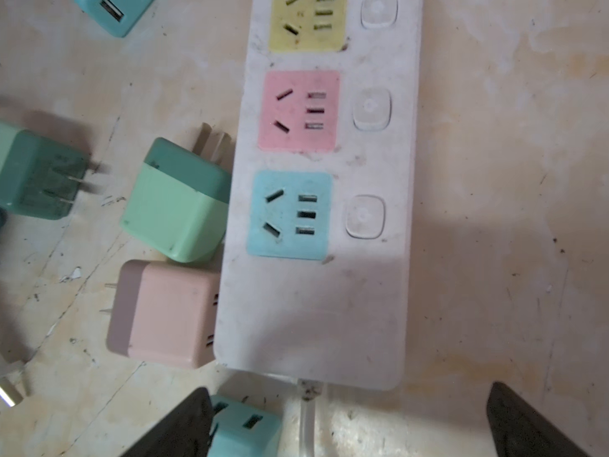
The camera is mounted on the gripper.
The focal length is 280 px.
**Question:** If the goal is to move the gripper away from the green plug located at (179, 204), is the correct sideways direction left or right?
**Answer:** Right

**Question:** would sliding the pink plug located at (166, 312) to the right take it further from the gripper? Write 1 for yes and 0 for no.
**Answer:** 0

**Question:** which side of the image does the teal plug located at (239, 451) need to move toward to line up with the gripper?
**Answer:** Right

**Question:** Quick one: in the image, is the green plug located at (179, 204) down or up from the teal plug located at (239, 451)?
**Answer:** Up

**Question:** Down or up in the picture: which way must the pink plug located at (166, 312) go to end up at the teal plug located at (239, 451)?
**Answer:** Down

